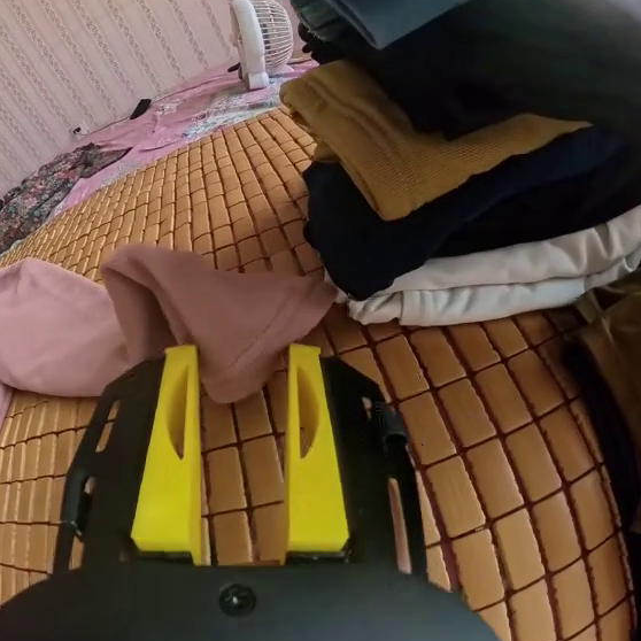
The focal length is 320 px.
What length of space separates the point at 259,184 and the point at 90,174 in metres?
0.666

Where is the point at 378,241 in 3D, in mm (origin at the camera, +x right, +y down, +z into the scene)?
(31, -40, 167)

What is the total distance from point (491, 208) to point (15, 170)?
7.363 ft

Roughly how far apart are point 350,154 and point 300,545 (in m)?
0.153

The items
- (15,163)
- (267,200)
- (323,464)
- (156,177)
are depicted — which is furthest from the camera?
(15,163)

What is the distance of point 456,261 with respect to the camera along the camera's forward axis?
0.196m

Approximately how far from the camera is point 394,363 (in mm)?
207

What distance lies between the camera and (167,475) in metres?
0.063

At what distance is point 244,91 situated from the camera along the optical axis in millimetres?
819

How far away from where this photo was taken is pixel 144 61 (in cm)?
117.0

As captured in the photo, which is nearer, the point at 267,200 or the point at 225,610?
the point at 225,610

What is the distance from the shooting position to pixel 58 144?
1.255 m

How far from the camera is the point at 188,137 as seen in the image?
648mm

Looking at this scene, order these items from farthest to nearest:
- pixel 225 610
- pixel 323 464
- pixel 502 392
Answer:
pixel 502 392, pixel 323 464, pixel 225 610

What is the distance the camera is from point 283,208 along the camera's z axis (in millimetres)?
364

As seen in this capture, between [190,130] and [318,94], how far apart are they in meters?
0.692

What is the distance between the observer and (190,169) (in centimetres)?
51.4

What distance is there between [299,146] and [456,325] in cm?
38.3

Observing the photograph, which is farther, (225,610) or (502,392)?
(502,392)

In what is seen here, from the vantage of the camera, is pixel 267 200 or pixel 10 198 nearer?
pixel 267 200

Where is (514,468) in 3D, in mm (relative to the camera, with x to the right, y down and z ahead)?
(110, 75, 154)

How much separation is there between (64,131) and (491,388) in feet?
6.853

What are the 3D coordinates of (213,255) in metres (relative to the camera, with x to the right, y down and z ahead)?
(-0.116, -0.073, 0.342)
